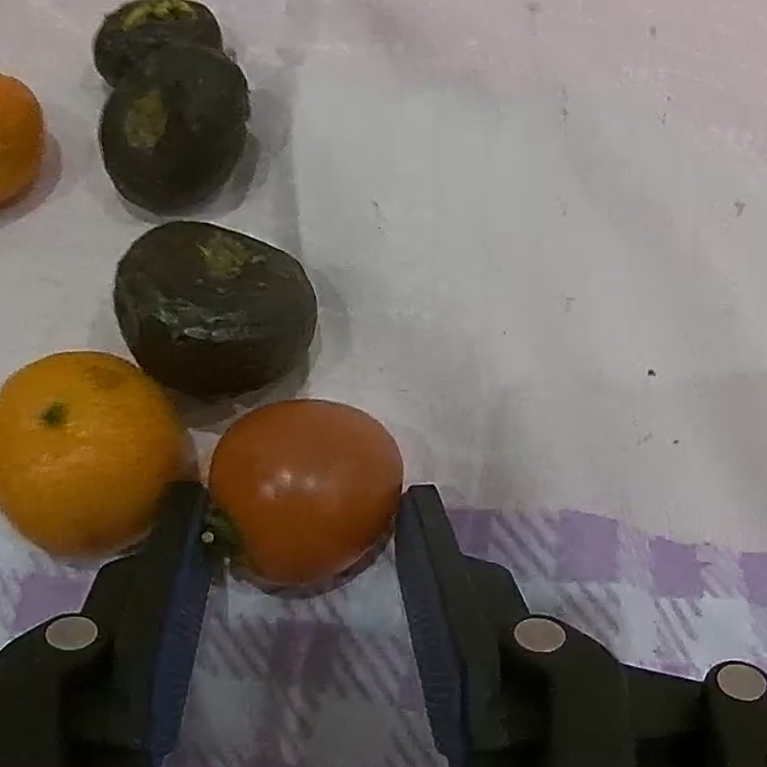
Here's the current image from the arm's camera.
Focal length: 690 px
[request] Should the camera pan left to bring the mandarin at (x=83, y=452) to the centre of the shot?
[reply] Yes.
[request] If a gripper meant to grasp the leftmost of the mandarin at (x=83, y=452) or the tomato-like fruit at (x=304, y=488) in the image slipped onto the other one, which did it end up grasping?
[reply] The tomato-like fruit.
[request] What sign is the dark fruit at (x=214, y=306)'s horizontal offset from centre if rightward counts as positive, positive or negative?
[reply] Negative.
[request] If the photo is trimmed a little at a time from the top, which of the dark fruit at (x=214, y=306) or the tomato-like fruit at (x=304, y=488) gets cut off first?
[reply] The dark fruit.
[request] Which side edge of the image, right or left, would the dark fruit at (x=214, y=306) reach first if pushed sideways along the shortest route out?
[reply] Left.
